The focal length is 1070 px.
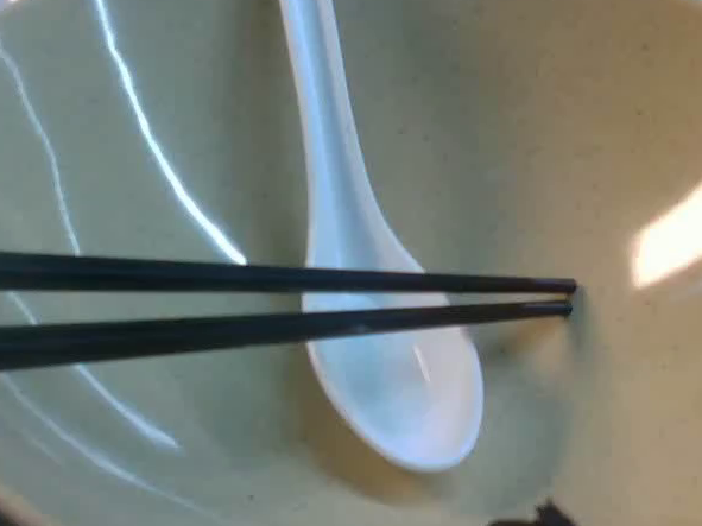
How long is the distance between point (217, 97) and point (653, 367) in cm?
12.4

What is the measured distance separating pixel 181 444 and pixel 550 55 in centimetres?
13.3

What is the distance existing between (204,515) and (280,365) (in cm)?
5.0

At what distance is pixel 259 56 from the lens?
0.277 metres

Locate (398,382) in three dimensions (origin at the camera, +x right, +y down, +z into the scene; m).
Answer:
(0.011, 0.027, 0.245)

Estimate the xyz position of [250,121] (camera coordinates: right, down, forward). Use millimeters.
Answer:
(-26, -36, 278)

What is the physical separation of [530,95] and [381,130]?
0.124 ft

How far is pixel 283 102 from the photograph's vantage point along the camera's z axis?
10.98 inches

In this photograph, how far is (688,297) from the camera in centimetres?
24.9

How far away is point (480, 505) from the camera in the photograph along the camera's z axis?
235mm

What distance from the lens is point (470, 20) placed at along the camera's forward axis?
281 millimetres

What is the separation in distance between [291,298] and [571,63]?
9.0cm

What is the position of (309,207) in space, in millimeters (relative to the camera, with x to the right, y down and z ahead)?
(-10, -14, 264)

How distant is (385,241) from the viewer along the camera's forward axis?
0.267 m

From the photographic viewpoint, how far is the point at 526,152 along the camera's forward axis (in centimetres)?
27.9

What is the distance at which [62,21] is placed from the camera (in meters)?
0.257

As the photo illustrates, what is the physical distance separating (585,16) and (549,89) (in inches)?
0.74

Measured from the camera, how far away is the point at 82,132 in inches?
10.10
